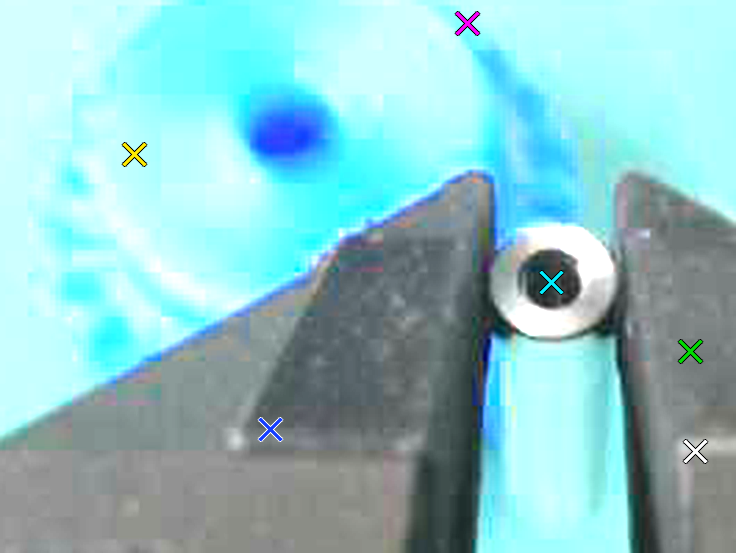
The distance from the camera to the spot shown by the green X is 4in.
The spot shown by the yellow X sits 10in from the camera.
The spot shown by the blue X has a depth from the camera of 4in.
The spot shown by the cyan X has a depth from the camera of 6in.
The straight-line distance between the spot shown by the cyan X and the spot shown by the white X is 2in.
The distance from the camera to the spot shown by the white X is 4in.
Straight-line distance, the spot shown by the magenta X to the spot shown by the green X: 7in.
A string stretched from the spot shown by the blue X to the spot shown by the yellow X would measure 7in.
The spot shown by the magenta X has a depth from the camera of 11in.
